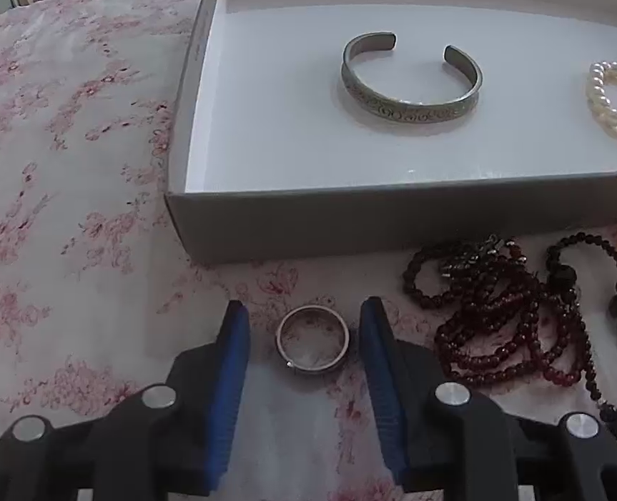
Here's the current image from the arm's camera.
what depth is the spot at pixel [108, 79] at 20.3 centimeters
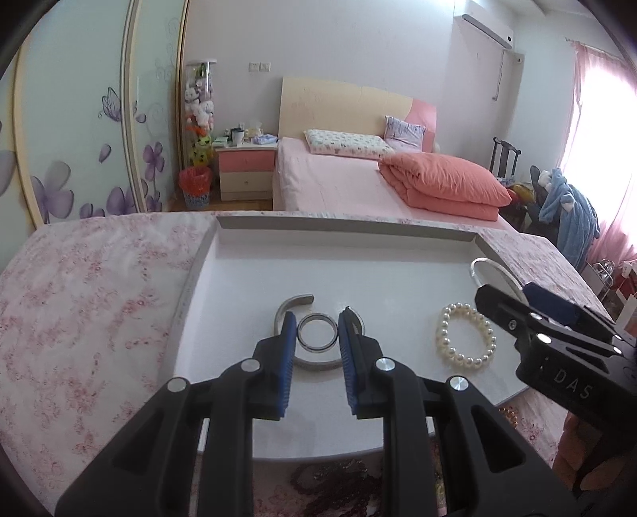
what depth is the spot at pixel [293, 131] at 182.6 centimeters
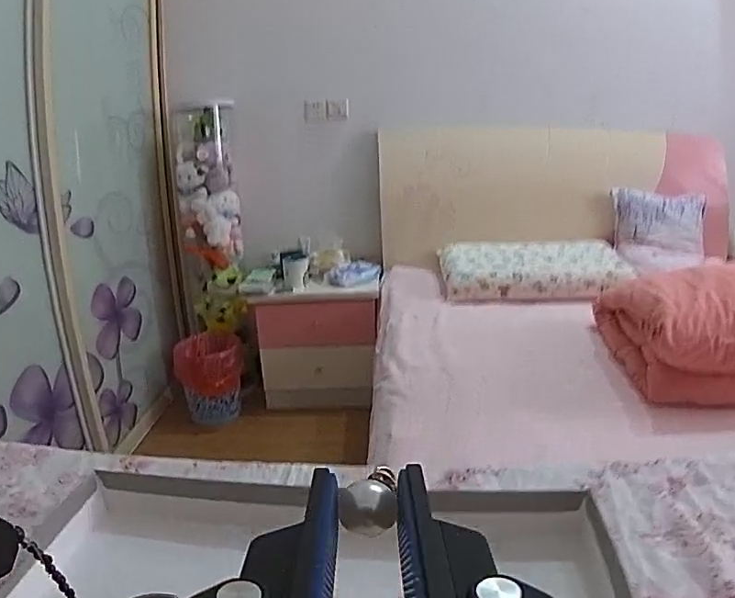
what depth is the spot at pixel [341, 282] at 204.4 centimeters
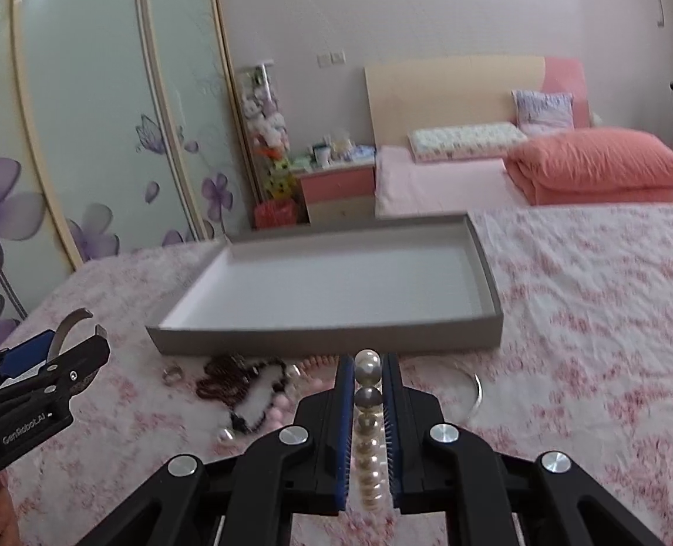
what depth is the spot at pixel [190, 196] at 164.8 centimeters
